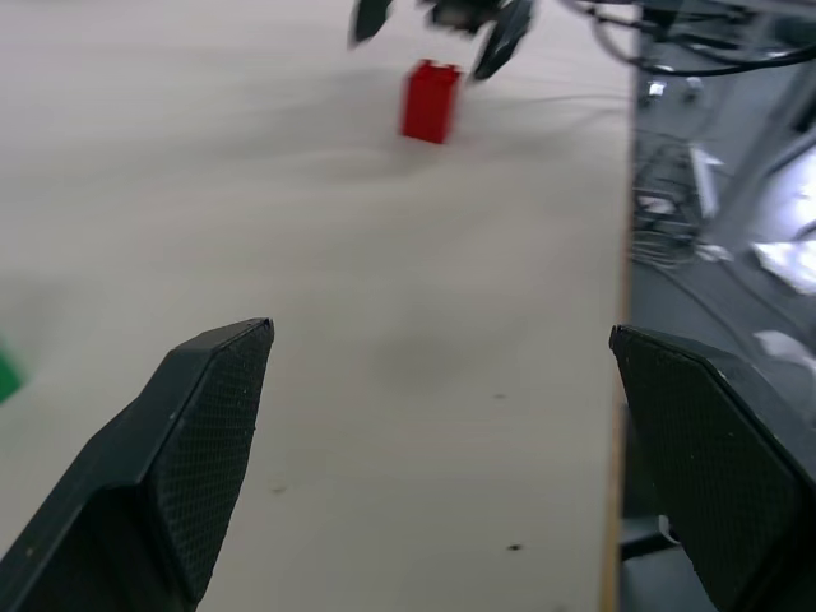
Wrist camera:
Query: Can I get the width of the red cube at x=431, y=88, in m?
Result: 0.030 m
